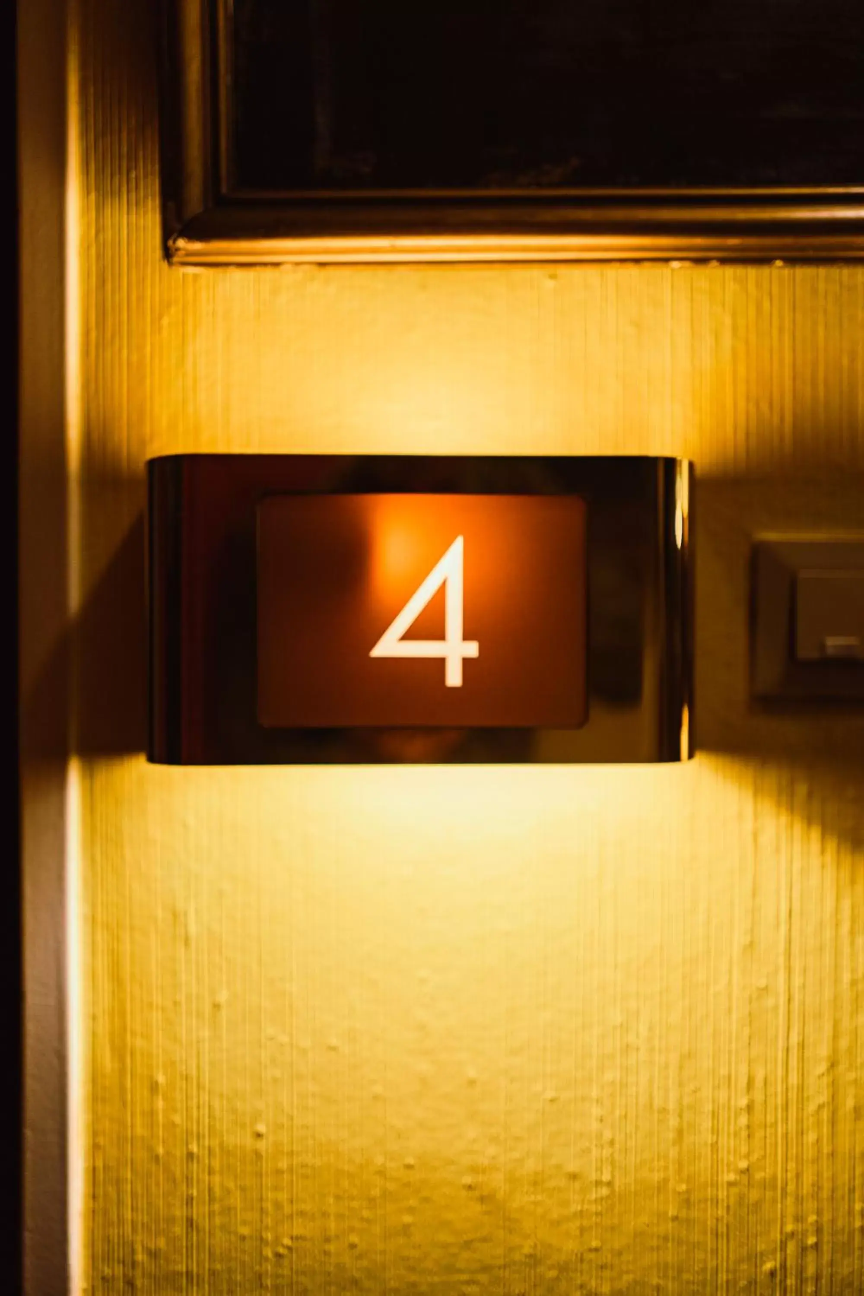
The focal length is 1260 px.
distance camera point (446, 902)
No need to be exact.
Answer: about 66 centimetres
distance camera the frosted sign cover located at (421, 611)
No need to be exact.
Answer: about 60 centimetres
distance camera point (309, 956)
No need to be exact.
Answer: about 66 centimetres
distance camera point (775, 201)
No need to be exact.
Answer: about 62 centimetres
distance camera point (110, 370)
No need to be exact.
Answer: about 66 centimetres
